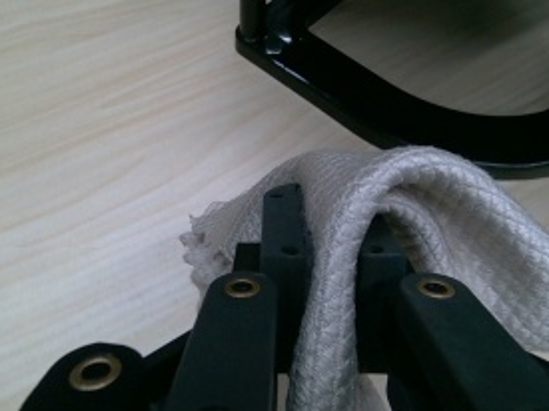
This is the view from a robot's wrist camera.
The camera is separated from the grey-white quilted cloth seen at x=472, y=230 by 9.7 cm.
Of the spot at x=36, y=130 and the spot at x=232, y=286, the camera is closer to the spot at x=232, y=286.
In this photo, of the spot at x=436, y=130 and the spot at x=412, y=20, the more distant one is the spot at x=412, y=20.
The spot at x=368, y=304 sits 8.3 cm from the camera.
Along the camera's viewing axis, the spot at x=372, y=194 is 8.9 cm out.
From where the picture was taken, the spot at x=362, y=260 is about 8.3 cm away.
